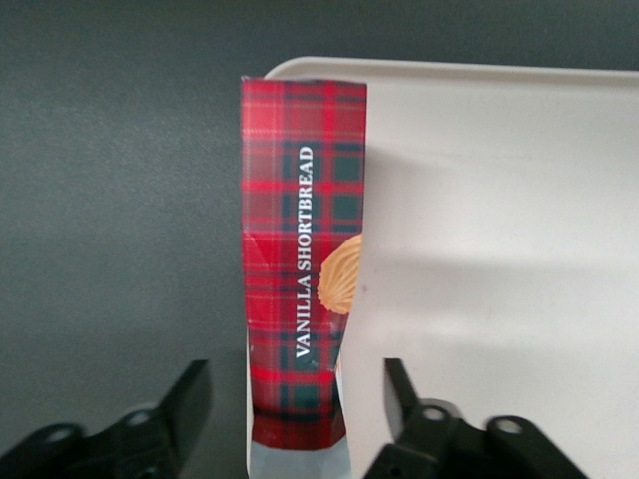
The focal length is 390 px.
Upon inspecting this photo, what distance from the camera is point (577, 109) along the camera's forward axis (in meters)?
0.232

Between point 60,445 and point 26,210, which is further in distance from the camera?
point 26,210

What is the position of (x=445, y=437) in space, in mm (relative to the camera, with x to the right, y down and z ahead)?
(32, 50, 99)

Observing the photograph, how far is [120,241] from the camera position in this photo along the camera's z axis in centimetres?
22.2

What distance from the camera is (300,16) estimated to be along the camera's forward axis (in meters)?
0.218

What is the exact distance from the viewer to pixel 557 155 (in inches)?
9.18

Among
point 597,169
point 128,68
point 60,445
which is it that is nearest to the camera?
point 60,445

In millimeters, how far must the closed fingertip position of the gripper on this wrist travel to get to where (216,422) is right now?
104

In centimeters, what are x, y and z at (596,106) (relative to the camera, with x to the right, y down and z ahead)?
(16.6, -8.4, 23.2)

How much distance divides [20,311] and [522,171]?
1.005 feet

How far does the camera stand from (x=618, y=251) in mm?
240

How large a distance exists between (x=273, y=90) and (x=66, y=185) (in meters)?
0.164

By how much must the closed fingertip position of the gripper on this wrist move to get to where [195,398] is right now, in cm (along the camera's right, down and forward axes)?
(-3.2, 0.2, -2.9)

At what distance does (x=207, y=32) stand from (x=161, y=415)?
198 mm

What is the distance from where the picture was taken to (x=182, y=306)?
22.7 centimetres

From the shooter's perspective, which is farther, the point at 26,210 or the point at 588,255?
the point at 588,255

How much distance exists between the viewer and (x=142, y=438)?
0.100 metres

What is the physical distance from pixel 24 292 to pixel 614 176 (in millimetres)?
358

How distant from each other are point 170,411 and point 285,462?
0.043m

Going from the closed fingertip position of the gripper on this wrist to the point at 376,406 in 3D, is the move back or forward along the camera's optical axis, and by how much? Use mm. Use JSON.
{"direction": "forward", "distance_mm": 73}

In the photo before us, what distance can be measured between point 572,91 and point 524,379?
179mm

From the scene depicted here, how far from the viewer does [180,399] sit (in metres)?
0.122

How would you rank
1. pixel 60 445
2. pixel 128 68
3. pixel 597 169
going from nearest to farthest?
pixel 60 445 → pixel 128 68 → pixel 597 169

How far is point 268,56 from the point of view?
0.716 feet

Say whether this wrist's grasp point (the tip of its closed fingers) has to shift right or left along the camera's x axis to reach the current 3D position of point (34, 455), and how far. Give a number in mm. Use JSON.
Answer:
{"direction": "left", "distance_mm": 58}

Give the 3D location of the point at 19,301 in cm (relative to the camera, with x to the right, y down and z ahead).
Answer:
(-17.4, 3.3, 22.1)
